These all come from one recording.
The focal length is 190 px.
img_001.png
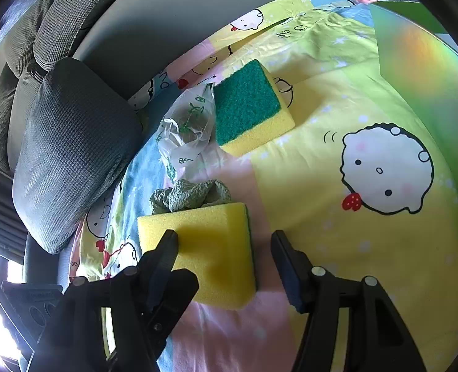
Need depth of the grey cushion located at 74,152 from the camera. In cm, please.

Looks like 26.2 centimeters.

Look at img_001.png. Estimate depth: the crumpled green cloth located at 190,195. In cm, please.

Somewhere near 14.5 centimeters.

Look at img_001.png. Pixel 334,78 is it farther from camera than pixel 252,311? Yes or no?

Yes.

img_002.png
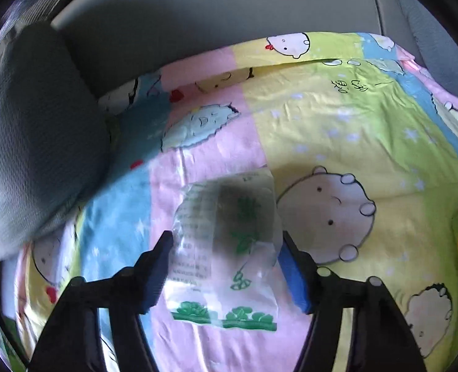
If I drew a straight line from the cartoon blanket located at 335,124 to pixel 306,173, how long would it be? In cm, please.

Somewhere around 6.8 centimeters.

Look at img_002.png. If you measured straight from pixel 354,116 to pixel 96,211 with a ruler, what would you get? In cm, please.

About 31.5 centimeters.

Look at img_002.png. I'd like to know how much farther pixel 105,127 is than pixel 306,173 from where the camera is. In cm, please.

Pixel 105,127 sits 8.7 centimeters further back.

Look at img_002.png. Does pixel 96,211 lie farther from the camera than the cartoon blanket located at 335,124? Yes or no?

Yes.

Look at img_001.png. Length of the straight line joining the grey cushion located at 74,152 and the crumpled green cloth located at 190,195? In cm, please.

It comes to 29.5 centimeters.

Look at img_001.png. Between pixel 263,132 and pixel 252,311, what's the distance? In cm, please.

Somewhere around 13.1 centimeters.

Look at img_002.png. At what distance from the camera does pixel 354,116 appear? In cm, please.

Maybe 15.5 centimeters.

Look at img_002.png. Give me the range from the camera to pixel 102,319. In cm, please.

Depth: 12.0 centimeters.

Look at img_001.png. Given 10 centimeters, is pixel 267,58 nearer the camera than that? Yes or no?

No.

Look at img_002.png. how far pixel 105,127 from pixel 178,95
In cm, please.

roughly 13.4 centimeters

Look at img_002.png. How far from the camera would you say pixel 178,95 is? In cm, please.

I'd estimate 29.0 centimeters.

